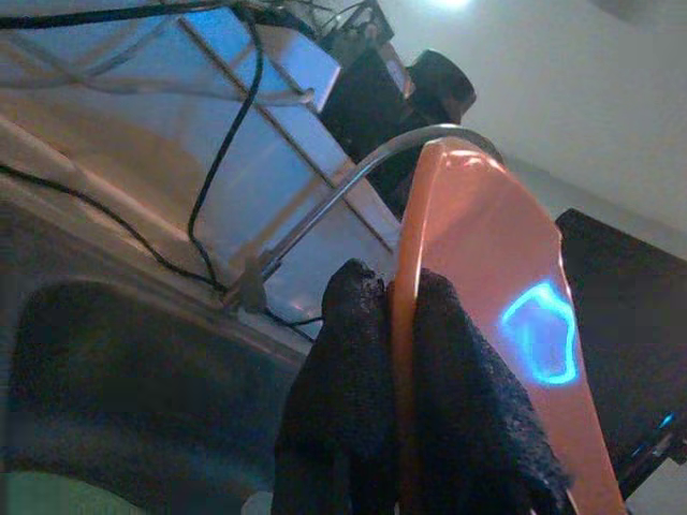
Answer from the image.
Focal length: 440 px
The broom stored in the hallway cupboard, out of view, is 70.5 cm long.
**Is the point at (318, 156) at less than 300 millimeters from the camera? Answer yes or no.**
no

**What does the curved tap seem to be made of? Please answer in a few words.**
Shiny, silvery metal

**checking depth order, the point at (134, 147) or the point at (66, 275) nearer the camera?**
the point at (66, 275)

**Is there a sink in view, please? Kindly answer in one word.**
Yes

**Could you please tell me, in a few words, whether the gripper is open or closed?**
Closed on an orange object

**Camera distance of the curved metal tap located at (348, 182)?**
about 499 millimeters

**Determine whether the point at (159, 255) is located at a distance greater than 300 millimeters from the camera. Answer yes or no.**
yes

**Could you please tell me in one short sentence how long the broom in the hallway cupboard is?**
The broom is 70.5 cm long.

